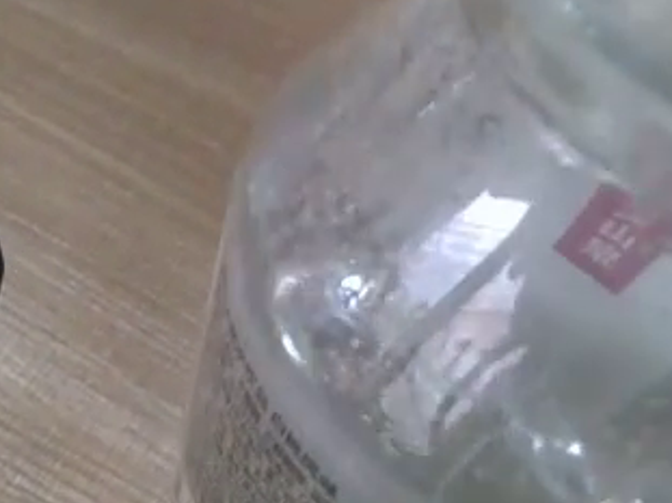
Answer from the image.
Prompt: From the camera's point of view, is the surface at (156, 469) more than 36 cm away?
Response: No

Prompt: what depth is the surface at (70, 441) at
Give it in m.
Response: About 0.188 m.

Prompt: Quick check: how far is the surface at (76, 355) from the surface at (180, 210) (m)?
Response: ~0.062 m

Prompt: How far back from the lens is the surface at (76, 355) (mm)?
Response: 200 mm, roughly.

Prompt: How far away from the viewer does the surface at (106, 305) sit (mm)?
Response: It's roughly 211 mm from the lens.

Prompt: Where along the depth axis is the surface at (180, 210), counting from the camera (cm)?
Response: About 23.6 cm from the camera.

